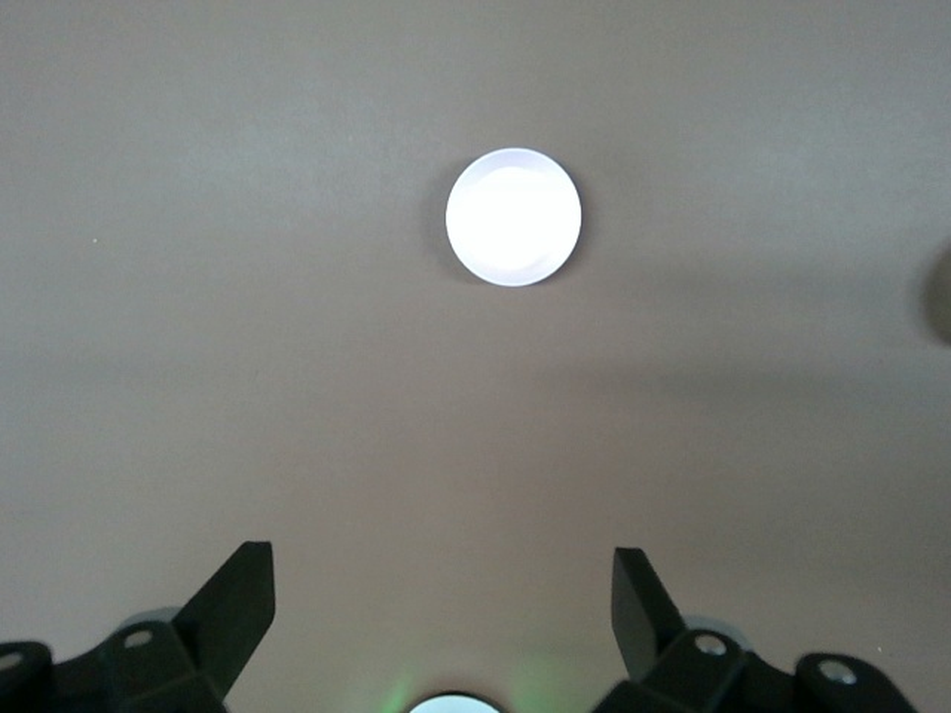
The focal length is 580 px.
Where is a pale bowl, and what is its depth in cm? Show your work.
Location: (513, 217)
Endpoints: (514, 149), (514, 285)
Size in pixels = 285 - 149 = 136 px
Real size ~ 12.3 cm
Distance = focal length * real size / size in pixels = 580 * 12.3 / 136 = 52.5 cm
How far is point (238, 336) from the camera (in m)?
0.598
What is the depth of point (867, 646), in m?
0.647
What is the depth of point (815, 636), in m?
0.648
